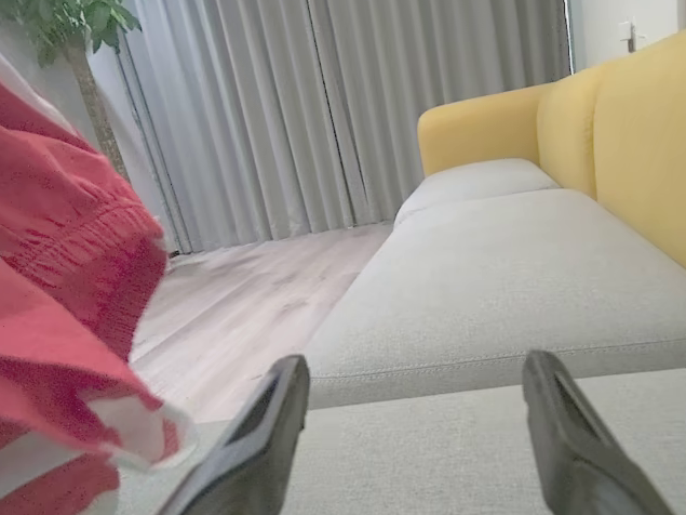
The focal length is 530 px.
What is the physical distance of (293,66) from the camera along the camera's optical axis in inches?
146.09

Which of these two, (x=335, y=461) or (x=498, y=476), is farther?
(x=335, y=461)

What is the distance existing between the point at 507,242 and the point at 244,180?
323.0cm

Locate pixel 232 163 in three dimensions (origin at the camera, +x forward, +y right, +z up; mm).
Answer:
(3950, -753, 637)

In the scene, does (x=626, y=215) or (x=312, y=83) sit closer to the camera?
(x=626, y=215)

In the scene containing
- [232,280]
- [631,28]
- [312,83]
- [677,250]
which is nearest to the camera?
[677,250]

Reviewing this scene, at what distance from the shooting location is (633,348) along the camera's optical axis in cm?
53.0

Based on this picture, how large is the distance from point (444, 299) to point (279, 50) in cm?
334.3

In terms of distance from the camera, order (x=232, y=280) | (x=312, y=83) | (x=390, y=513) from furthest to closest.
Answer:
(x=312, y=83) > (x=232, y=280) > (x=390, y=513)

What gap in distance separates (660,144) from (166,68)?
363.0 cm

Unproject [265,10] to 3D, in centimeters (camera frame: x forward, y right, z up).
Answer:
(367.3, -47.6, 155.1)

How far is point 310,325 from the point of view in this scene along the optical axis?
1.900 metres

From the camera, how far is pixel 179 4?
149.49 inches

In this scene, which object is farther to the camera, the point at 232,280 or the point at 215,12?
the point at 215,12

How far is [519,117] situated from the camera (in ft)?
8.607

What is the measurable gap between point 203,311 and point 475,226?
63.70 inches

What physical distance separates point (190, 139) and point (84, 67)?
791mm

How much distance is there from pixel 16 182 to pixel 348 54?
11.901 ft

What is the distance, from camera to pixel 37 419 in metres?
0.142

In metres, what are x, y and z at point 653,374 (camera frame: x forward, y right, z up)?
(0.410, 0.259, -0.096)

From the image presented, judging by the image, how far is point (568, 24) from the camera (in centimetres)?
322.2

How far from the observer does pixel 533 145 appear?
261.8cm

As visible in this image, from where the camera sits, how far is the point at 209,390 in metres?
1.532
